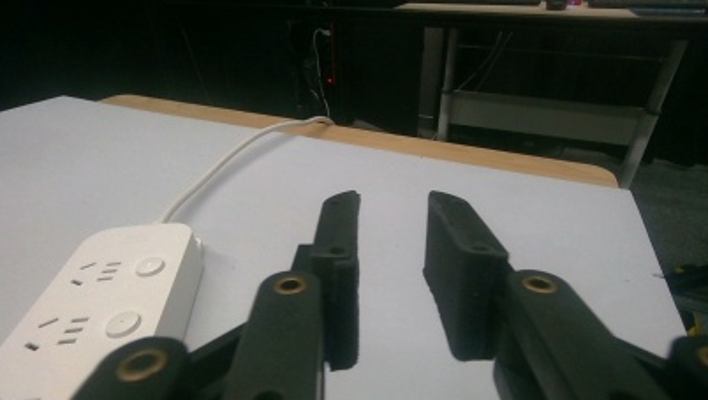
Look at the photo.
camera depth of the surface at [150, 66] = 1.34 metres
distance camera to the surface at [330, 67] = 2.20 metres
deeper of the surface at [636, 57] and the surface at [328, 83] = the surface at [328, 83]
the surface at [627, 23] camera depth = 0.92 metres
the surface at [125, 22] z-depth = 1.21 metres
